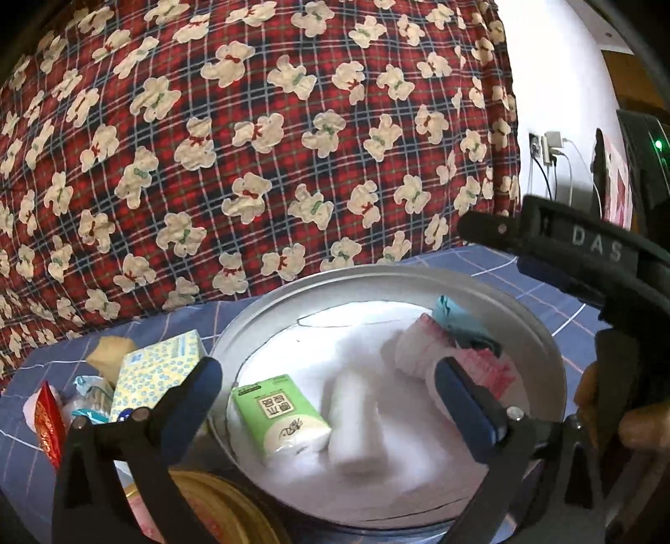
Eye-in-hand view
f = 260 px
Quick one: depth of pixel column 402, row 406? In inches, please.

7.3 inches.

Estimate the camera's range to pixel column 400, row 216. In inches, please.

17.3 inches.

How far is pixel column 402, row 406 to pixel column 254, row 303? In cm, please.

16.4 centimeters.

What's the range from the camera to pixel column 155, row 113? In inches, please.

8.9 inches.

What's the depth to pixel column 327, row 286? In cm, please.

29.5 centimeters.

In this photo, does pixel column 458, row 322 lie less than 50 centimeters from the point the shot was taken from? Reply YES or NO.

YES.

